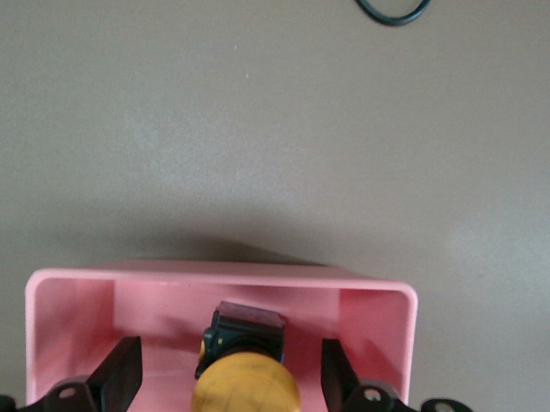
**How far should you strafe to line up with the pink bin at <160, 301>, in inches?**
Left 1.7in

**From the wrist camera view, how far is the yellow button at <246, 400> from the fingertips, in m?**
0.043m

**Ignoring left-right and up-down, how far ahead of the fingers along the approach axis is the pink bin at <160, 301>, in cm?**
3.5cm

